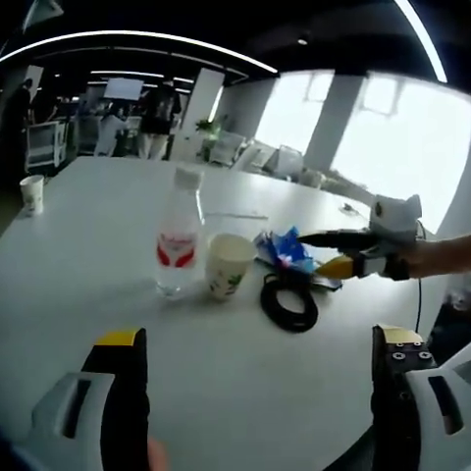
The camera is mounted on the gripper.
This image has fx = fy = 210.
max dimension of the paper cup seen at (232, 252) ... 0.095m.
the paper cup seen at (232, 252) span across ... 0.055m.
the bottle or the paper cup seen at (232, 252) in front ... The bottle.
estimated 3D distance, the paper cup seen at (232, 252) to the bottle seen at (180, 235) ... 0.116m.
